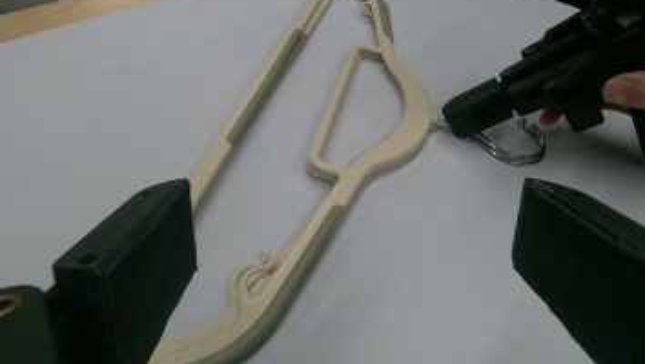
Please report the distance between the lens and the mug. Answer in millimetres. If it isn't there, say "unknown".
unknown
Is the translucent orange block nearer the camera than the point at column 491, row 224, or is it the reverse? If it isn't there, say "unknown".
unknown
